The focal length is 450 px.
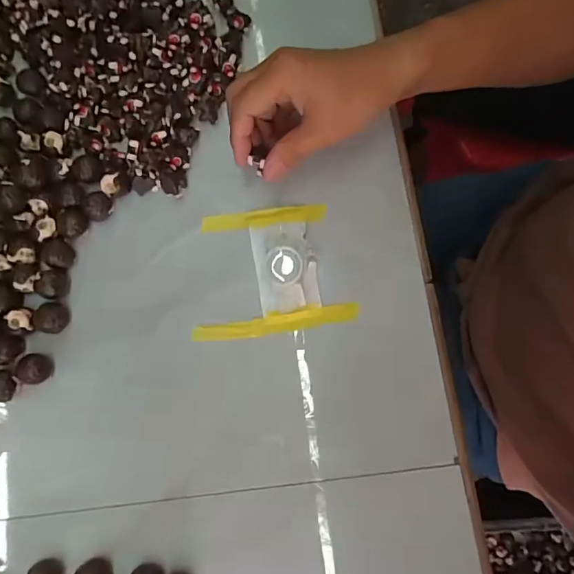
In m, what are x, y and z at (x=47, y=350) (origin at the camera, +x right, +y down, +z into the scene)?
(-0.204, 0.053, 0.385)

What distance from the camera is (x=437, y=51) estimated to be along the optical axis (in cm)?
33.7

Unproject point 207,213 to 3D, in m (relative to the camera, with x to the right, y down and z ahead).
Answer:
(-0.071, -0.066, 0.397)

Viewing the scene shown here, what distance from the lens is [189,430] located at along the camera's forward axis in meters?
0.361

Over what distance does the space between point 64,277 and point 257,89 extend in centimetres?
22.9

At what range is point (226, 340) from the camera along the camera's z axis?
1.250 ft

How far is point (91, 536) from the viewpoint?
0.364m

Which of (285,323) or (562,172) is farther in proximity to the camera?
(562,172)

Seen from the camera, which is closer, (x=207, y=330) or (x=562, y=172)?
(x=207, y=330)

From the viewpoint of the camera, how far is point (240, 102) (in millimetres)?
330

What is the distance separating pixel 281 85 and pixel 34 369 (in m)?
0.296

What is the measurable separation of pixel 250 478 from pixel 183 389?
87mm

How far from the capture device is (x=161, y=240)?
0.393m

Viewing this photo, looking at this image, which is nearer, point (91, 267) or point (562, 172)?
point (91, 267)

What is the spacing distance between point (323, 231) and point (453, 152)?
1.380 ft

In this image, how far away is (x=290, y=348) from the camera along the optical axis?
0.385 meters

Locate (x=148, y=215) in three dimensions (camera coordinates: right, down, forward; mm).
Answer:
(-123, -64, 396)

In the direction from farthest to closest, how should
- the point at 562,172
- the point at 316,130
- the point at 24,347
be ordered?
the point at 562,172
the point at 24,347
the point at 316,130

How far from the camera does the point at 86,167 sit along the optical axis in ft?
1.286

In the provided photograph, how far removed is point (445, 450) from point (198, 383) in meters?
0.202

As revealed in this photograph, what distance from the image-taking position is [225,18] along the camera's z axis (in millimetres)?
421

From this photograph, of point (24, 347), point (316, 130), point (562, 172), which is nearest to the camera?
point (316, 130)

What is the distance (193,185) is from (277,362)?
17.1 centimetres
